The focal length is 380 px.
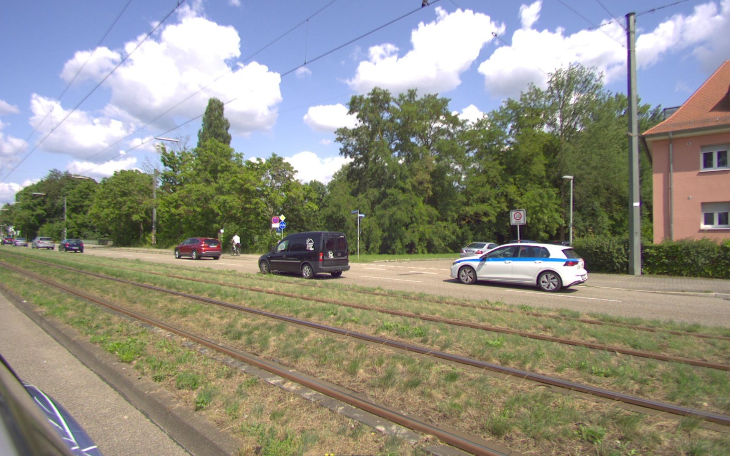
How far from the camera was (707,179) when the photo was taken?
1911 centimetres

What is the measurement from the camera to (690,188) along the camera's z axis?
19.5 metres

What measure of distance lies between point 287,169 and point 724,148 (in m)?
30.6

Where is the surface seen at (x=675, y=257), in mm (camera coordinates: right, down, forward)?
(12388, 1163, 14888)

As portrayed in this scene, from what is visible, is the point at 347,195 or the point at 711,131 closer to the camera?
the point at 711,131

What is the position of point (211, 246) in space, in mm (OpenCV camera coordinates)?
(-10247, 1297, 26208)

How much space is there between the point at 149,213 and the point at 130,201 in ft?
12.5

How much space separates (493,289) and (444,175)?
96.6 feet

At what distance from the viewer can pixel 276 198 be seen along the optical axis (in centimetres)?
3227

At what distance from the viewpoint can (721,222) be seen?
19.0 m

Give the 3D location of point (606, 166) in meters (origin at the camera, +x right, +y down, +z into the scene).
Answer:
(28.23, -6.67, 43.39)

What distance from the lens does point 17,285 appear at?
990 cm

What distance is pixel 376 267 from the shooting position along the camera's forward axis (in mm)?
20844

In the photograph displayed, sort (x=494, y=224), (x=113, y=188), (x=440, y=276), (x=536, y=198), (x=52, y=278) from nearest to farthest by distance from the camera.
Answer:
1. (x=52, y=278)
2. (x=440, y=276)
3. (x=536, y=198)
4. (x=494, y=224)
5. (x=113, y=188)

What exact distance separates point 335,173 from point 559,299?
7188 centimetres

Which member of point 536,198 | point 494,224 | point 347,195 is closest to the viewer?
point 347,195

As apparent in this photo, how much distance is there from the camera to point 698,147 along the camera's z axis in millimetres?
19378

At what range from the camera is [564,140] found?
44919 mm

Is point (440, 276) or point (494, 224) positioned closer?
point (440, 276)

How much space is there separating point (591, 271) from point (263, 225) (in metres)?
29.8

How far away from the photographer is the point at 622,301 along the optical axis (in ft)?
29.9

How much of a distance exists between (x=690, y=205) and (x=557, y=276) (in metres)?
14.2

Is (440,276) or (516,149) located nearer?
(440,276)
